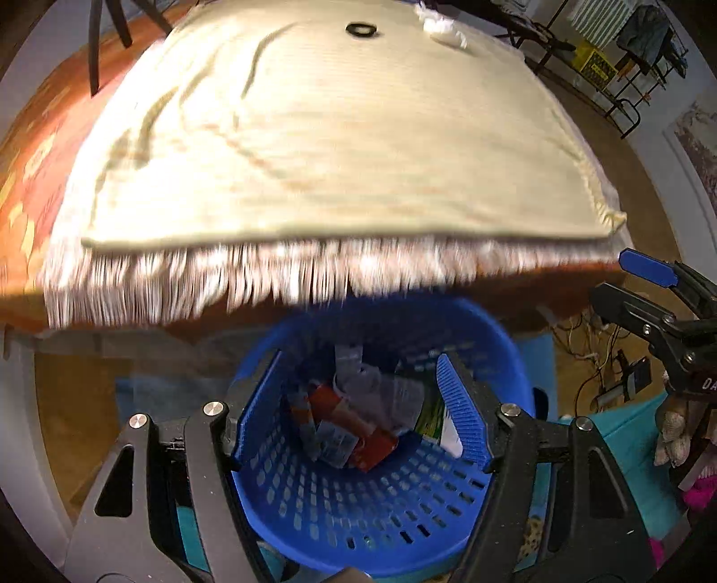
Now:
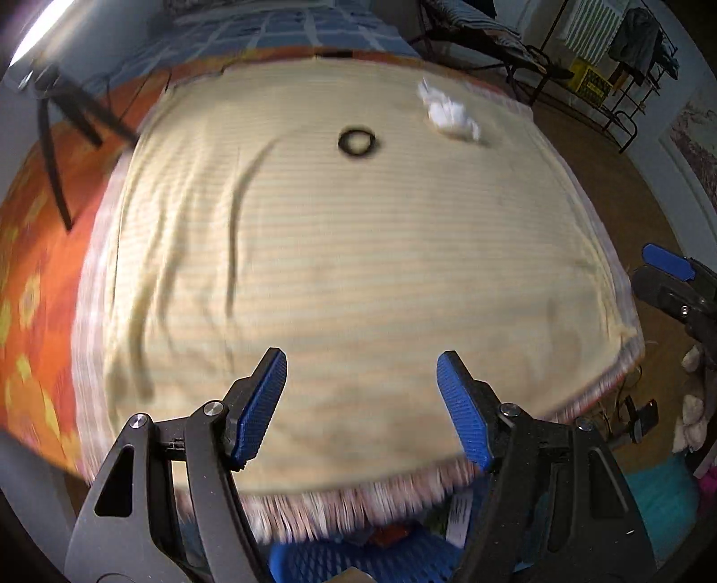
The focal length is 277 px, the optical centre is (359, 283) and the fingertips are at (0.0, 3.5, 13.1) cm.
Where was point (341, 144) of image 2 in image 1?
[347, 29]
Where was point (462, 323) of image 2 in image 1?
[447, 130]
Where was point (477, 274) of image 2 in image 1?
[461, 109]
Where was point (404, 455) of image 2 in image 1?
[397, 212]
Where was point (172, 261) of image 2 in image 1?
[201, 72]
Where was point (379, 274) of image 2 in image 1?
[373, 88]
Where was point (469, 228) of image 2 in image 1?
[453, 87]
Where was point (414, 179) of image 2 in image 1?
[407, 54]
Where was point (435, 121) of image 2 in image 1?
[428, 31]
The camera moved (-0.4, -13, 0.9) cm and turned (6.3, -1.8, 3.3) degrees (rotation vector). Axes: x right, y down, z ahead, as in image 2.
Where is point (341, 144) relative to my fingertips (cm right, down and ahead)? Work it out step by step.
Same point in image 1: (347, 29)
Lens distortion: too large to triangulate
Depth by eye ~ 23.3 cm
Right of the camera ~ -1.7 cm
Down from the camera ~ -12.9 cm
From the fingertips = (right, down, depth) - fingertips = (-1.7, -12.9, 23.3) - (0.0, 3.5, 13.1) = (-1.7, -16.4, 10.2) cm
Is that point where the fingertips would close? no
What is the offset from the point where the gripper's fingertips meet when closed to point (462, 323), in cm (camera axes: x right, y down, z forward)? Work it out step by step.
Same point in image 1: (447, 130)
Lens distortion: too large to triangulate
Depth by eye ~ 18.6 cm
Right of the camera ~ 7.4 cm
Down from the camera ~ 2.8 cm
From the fingertips = (right, down, depth) - fingertips = (7.4, 2.8, 18.6) - (0.0, 3.5, 13.1) = (7.4, -0.7, 5.5) cm
Is that point where the fingertips would close? no
